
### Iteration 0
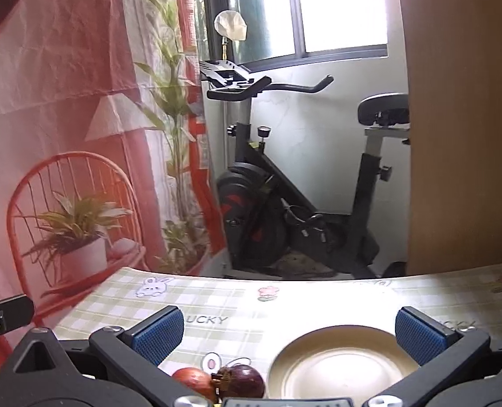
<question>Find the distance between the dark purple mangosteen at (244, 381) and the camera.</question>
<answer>0.342 meters</answer>
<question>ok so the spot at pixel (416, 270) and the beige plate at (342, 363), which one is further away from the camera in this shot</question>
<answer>the spot at pixel (416, 270)</answer>
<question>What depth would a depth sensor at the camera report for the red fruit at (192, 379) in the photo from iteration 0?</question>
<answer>0.348 meters</answer>
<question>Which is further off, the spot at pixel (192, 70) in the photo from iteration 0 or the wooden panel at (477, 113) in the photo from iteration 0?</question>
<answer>the spot at pixel (192, 70) in the photo from iteration 0</answer>

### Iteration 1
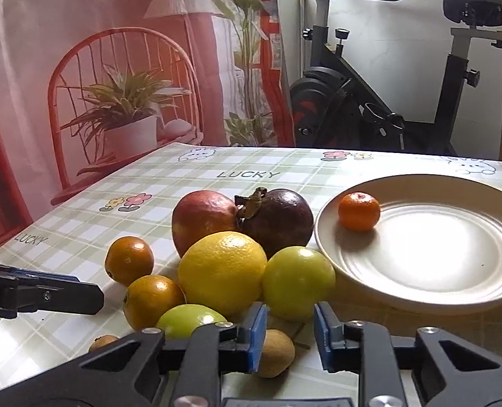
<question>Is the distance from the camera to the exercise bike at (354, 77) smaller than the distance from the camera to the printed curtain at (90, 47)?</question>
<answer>no</answer>
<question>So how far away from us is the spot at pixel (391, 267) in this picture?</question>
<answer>0.231 meters</answer>
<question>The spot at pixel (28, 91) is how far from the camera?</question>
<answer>0.590 meters</answer>

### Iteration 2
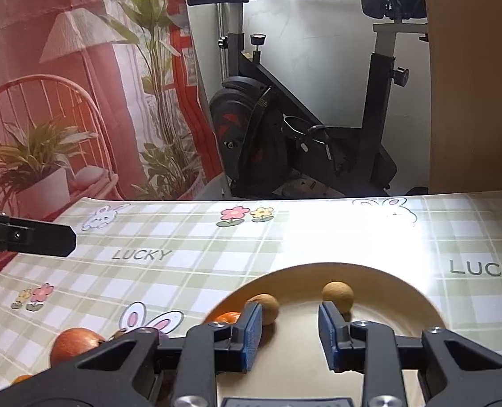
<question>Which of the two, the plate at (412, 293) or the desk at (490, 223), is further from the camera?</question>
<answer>the desk</answer>
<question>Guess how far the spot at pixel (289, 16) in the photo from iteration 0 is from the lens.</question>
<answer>1.525 meters</answer>
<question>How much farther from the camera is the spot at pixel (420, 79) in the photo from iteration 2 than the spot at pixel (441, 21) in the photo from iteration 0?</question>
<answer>0.514 meters</answer>
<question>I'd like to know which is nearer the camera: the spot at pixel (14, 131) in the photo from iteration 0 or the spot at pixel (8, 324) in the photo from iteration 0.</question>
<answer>the spot at pixel (8, 324) in the photo from iteration 0</answer>
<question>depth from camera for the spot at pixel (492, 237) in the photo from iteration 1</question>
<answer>0.230 meters</answer>
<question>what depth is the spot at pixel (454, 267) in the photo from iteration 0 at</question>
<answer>0.623 meters</answer>
